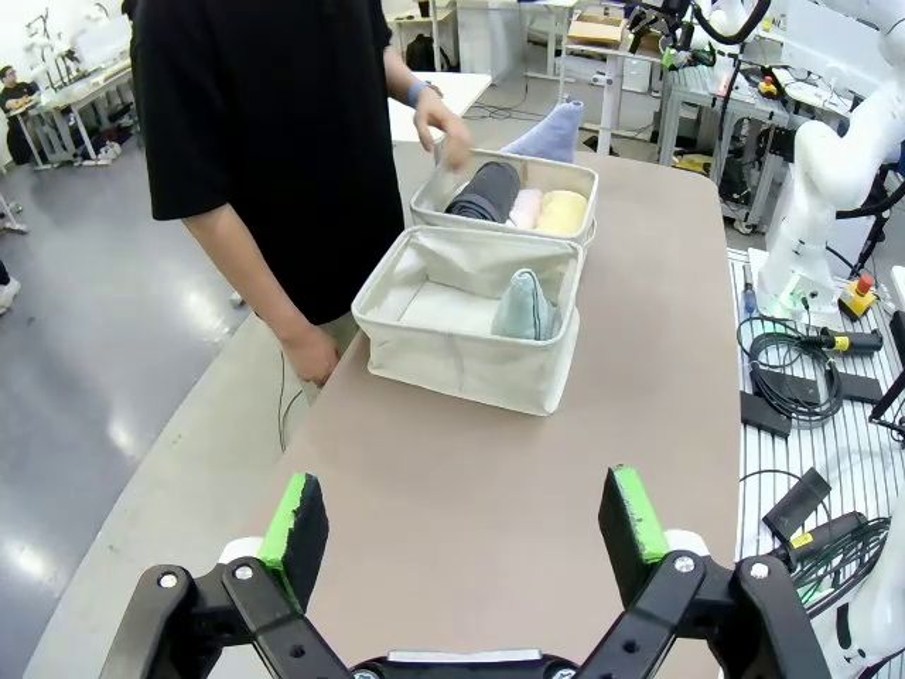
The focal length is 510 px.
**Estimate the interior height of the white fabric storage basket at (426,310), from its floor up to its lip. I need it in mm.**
124 millimeters

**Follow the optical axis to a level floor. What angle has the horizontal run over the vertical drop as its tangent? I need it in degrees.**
43°

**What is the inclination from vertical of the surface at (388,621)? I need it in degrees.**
90°

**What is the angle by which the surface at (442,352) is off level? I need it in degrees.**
86°

